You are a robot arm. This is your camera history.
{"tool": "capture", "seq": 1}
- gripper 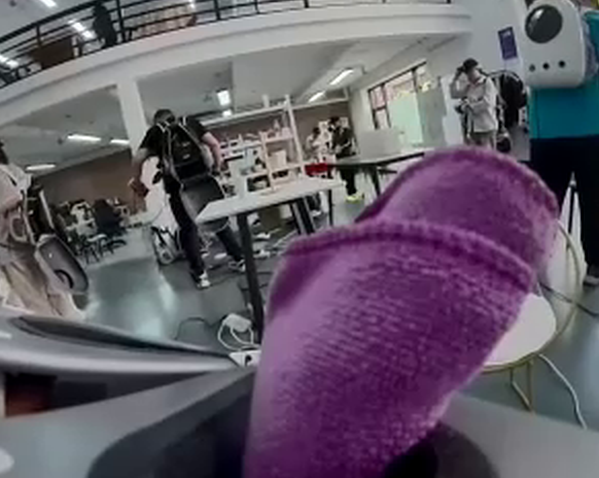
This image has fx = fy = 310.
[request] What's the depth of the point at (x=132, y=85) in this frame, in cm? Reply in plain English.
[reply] Depth: 343 cm.
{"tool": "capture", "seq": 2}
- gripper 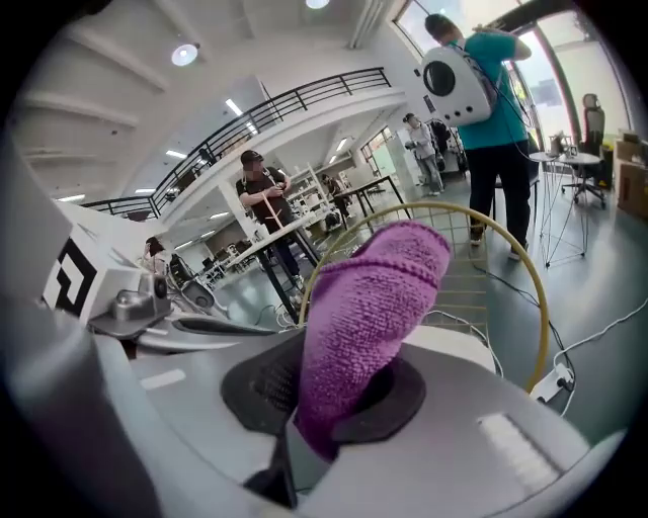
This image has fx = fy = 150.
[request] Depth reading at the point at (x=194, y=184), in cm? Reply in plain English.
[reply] It's about 295 cm away.
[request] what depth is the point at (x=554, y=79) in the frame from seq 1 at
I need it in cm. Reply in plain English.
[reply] About 102 cm.
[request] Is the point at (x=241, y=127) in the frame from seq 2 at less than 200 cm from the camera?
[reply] no
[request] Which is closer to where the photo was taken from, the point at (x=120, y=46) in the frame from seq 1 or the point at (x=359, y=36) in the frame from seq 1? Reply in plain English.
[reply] Going with the point at (x=120, y=46) in the frame from seq 1.
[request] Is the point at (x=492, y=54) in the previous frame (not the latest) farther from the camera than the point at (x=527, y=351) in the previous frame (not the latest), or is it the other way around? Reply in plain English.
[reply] The point at (x=492, y=54) in the previous frame (not the latest), it's more distant.
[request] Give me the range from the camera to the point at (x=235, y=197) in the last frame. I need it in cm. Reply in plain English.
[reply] Its depth is about 324 cm.
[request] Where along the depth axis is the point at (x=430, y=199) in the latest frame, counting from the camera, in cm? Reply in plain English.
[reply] Estimated at 229 cm.
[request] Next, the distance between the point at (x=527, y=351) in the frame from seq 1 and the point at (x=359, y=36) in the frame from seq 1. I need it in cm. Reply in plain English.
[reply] ~441 cm
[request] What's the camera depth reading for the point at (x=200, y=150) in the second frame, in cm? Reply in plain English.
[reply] Roughly 285 cm.
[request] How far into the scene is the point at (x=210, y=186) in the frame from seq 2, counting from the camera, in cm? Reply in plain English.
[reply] The point at (x=210, y=186) in the frame from seq 2 sits about 306 cm away.
